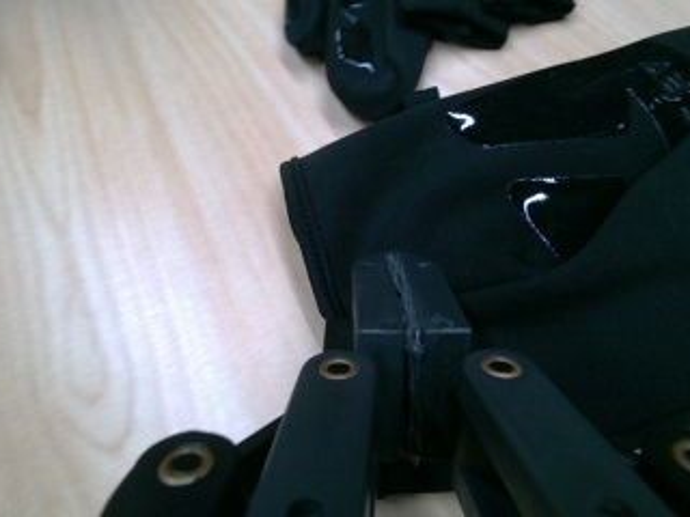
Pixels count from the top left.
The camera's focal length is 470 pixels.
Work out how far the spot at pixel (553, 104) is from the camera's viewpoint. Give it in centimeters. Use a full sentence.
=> The camera is separated from the spot at pixel (553, 104) by 12.8 cm.
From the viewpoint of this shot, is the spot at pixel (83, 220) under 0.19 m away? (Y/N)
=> Y
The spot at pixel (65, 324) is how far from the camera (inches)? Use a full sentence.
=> The distance from the camera to the spot at pixel (65, 324) is 4.9 in.
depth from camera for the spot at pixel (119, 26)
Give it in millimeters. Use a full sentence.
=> The spot at pixel (119, 26) lies at roughly 179 mm from the camera.
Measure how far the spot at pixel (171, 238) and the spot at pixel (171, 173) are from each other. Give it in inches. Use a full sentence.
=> Measured in 3D, the distance from the spot at pixel (171, 238) to the spot at pixel (171, 173) is 0.9 in.
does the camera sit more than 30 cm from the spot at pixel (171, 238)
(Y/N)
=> N
